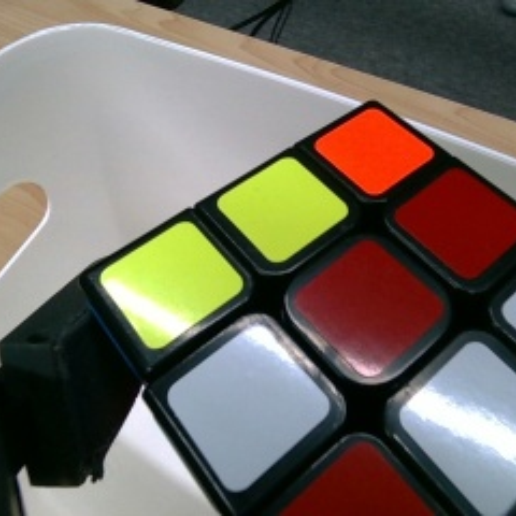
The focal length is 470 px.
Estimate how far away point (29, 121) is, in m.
0.168
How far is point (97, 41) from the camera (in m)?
0.158
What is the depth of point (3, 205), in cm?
30.9
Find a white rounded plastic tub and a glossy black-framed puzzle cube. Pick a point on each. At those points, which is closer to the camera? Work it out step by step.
White rounded plastic tub: pixel (102, 112), depth ≈ 18.5 cm
Glossy black-framed puzzle cube: pixel (246, 403), depth ≈ 6.3 cm
Depths: 6.3 < 18.5
Closer to the camera: glossy black-framed puzzle cube
